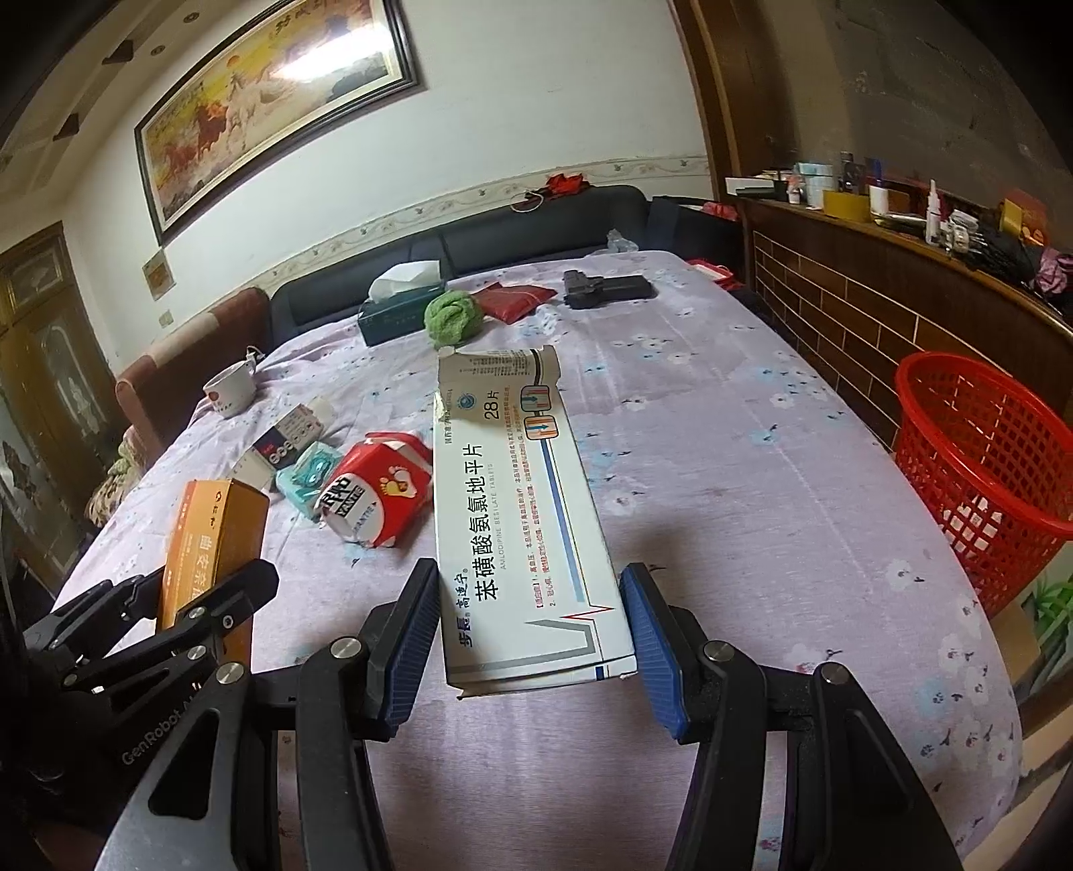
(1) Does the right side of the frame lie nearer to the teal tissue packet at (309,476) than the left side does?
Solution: no
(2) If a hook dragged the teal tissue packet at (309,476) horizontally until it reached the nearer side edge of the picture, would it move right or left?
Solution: left
